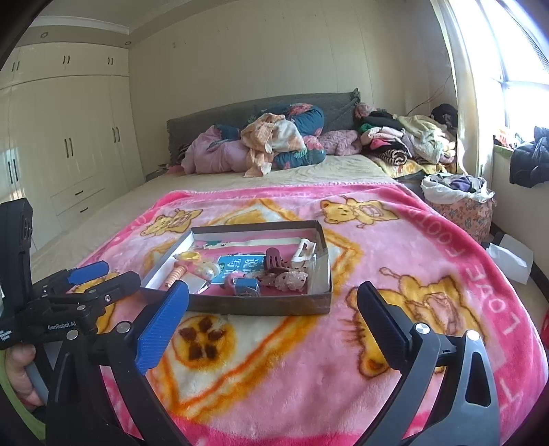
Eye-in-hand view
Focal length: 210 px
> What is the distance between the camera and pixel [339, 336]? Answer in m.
I'd say 0.22 m.
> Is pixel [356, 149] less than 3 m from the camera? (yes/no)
yes
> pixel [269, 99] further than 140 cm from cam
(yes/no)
yes
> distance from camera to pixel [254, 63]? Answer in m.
It's about 1.86 m away.
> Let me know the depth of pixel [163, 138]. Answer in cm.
I'd estimate 238 cm.
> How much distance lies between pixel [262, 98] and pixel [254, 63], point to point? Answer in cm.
About 48 cm, straight-line.
